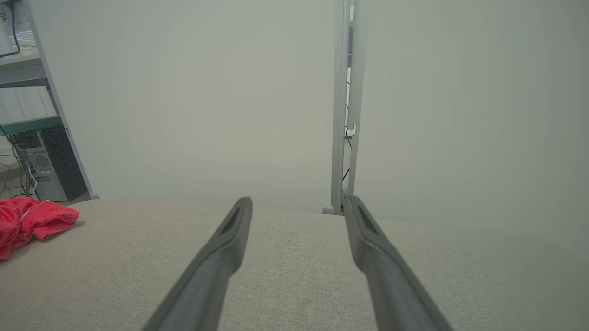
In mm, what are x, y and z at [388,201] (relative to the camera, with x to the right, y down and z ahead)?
(283, 108, 685)

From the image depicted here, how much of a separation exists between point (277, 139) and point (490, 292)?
576 mm

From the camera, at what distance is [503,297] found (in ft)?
0.773

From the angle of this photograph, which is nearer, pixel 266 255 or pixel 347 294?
pixel 347 294

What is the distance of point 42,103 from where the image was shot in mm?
1352

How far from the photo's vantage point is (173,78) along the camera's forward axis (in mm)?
696

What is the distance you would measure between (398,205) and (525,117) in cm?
36.9

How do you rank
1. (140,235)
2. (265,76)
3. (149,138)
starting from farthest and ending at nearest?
(149,138)
(265,76)
(140,235)

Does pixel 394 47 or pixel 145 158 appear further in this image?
pixel 145 158

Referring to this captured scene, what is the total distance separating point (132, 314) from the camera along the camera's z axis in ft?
0.739

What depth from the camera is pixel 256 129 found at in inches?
27.48

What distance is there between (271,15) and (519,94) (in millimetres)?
629

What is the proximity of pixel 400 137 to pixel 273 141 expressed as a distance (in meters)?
0.357

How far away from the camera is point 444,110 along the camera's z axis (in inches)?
22.81

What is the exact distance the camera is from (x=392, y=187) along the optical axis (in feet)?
2.195

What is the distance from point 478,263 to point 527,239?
14.5cm

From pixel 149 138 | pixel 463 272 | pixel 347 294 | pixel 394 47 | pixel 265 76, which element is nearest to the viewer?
pixel 347 294

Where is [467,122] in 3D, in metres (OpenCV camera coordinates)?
(0.434, -0.109, 0.574)

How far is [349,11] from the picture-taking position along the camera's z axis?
0.572 m

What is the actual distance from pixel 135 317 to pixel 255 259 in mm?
142

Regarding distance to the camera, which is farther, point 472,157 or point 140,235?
point 472,157

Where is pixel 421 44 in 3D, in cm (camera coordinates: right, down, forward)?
(29.8, -28.5, 55.3)

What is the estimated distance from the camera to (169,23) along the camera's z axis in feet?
2.124
